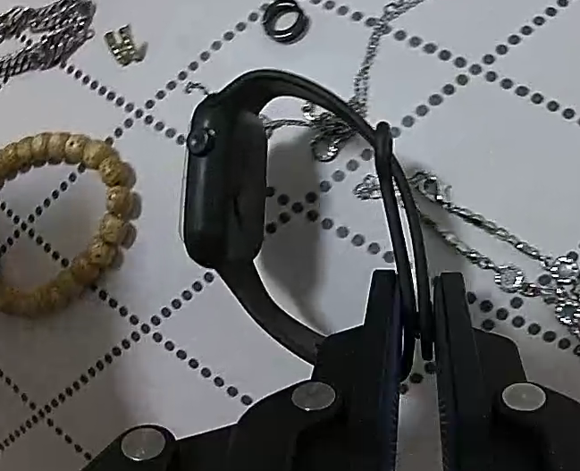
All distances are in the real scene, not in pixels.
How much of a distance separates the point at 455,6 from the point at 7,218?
176 millimetres

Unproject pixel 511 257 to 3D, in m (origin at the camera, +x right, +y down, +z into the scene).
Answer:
(0.058, 0.007, 0.139)

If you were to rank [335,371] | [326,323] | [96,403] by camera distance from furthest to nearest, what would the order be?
[96,403] > [326,323] > [335,371]

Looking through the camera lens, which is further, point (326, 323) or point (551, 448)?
point (326, 323)

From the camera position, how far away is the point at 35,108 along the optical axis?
192 millimetres

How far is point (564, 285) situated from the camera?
13.4cm

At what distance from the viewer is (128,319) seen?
174mm

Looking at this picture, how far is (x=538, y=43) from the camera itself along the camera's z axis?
0.451 ft

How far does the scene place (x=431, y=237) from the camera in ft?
0.479

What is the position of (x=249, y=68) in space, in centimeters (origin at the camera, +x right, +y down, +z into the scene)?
(-1.3, -5.0, 16.4)

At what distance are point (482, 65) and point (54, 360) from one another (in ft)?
0.569

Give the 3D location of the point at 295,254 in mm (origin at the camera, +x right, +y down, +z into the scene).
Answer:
(1, 5, 157)

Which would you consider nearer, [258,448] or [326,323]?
[258,448]

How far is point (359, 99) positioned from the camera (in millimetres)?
153

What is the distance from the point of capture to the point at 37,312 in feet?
0.608

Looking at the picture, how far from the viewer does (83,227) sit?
0.595ft

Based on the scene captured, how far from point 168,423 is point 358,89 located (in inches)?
4.71

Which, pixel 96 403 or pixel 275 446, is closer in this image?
pixel 275 446

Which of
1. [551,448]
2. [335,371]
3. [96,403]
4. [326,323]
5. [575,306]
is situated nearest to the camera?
[551,448]

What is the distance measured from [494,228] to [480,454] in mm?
80

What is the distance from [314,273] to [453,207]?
0.140 feet

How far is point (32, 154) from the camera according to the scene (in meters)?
0.189

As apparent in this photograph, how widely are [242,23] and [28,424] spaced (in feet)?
0.554
